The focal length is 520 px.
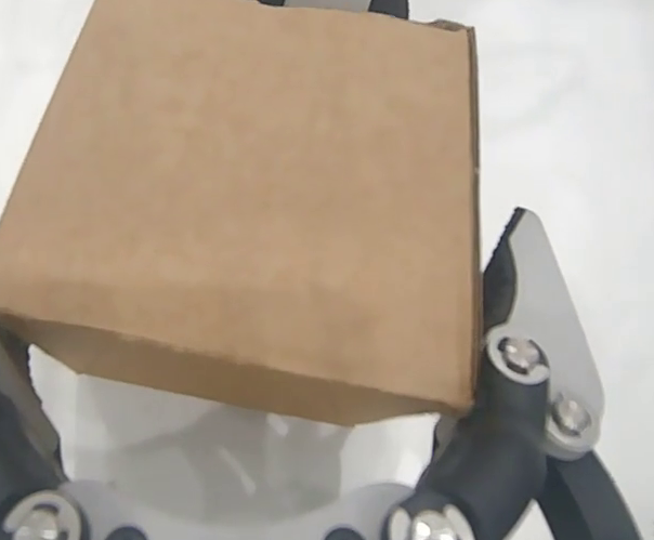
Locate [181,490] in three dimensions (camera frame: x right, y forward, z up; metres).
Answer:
(-0.039, 0.143, -0.059)

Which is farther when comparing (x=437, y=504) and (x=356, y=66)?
(x=356, y=66)

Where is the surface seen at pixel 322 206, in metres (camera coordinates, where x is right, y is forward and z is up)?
(-0.001, 0.087, 0.011)

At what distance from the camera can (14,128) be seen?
163 mm

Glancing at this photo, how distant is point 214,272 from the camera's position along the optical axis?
0.08 metres

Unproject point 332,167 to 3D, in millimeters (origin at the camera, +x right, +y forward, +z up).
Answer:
(1, 91, 18)

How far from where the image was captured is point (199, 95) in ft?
0.30

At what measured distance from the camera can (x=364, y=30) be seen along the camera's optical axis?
0.345 feet

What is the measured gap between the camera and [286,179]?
8.8 cm

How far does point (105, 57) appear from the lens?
93 millimetres

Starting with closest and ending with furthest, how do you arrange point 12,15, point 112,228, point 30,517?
1. point 30,517
2. point 112,228
3. point 12,15

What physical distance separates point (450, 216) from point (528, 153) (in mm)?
129

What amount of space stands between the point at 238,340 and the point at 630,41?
24.9cm

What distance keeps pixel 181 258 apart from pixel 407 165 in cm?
4.4

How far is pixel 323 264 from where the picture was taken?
84mm

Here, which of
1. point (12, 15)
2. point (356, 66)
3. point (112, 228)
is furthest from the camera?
point (12, 15)

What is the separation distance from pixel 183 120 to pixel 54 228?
30mm

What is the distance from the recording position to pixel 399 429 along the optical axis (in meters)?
0.16

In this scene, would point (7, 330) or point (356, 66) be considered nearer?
point (7, 330)

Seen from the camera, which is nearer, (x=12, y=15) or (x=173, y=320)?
(x=173, y=320)

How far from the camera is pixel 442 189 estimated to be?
95 mm

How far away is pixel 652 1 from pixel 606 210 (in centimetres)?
13.1

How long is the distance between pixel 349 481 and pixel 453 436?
0.250ft
